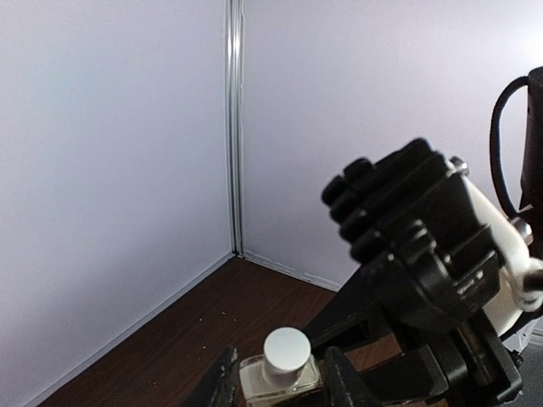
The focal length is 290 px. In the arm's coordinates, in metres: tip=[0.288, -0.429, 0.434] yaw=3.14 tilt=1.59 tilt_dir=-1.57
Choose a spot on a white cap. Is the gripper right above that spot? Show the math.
White cap: pixel (287, 347)
Going straight down, the gripper lands at: (282, 359)
Offset right in the picture ≈ 0.002 m
Offset up in the picture ≈ -0.002 m
Picture right, in the arm's axes = (cos(yaw), sin(yaw)) = (cos(3.14), sin(3.14)) = (-1.000, 0.002)
Picture up, in the arm's axes = (-sin(yaw), cos(yaw)) = (-0.002, -1.000)
Move = offset right × picture right + offset up × picture up = 0.002 × (-1.000, 0.002) + (-0.002) × (-0.002, -1.000) = (-0.002, 0.002) m
Goal = tip + move = (0.288, -0.429) + (-0.002, 0.002) = (0.286, -0.427) m
Distance to move = √((-0.002)² + 0.002²) = 0.003 m
Lined up (within 0.02 m)? 0.003 < 0.02, so yes
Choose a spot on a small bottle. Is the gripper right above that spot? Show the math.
Small bottle: pixel (280, 375)
Going straight down, the gripper lands at: (282, 359)
Offset right in the picture ≈ 0.000 m
Offset up in the picture ≈ -0.006 m
Picture right, in the arm's axes = (cos(yaw), sin(yaw)) = (cos(3.14), sin(3.14)) = (-1.000, 0.002)
Picture up, in the arm's axes = (-sin(yaw), cos(yaw)) = (-0.002, -1.000)
Move = offset right × picture right + offset up × picture up = 0.000 × (-1.000, 0.002) + (-0.006) × (-0.002, -1.000) = (0.000, 0.006) m
Goal = tip + move = (0.288, -0.429) + (0.000, 0.006) = (0.288, -0.423) m
Distance to move = √(0.000² + 0.006²) = 0.006 m
Lined up (within 0.02 m)? 0.006 < 0.02, so yes
